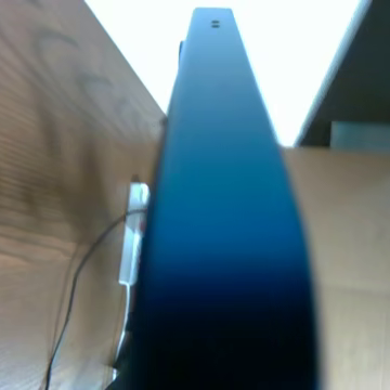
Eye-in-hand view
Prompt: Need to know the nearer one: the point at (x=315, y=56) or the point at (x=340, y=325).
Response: The point at (x=315, y=56).

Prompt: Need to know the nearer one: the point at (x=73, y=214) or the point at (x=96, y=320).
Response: The point at (x=73, y=214).

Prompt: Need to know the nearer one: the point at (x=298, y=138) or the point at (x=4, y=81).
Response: The point at (x=4, y=81).

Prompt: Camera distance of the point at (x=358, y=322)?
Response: 975 millimeters.

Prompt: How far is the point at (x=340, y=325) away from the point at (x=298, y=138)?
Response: 550 millimeters.

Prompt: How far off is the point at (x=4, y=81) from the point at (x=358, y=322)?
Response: 1016 millimeters.

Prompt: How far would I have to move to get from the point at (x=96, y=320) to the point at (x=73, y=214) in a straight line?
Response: 220 millimeters.

